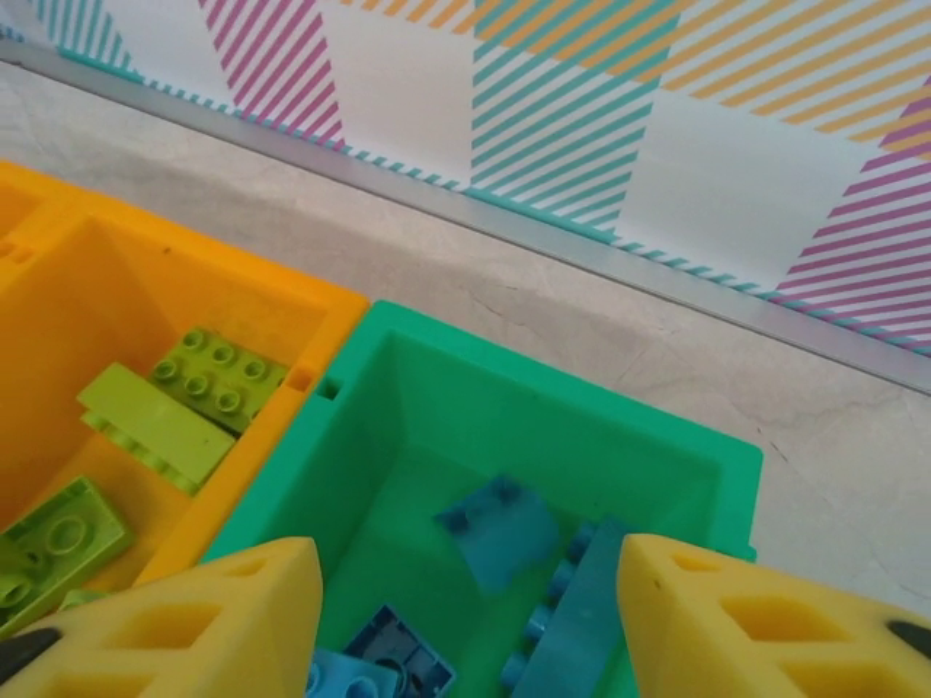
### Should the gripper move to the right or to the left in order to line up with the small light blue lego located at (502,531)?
right

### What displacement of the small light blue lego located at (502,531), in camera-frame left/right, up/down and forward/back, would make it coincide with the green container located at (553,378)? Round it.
right by 1 centimeter, then up by 5 centimeters, then back by 3 centimeters

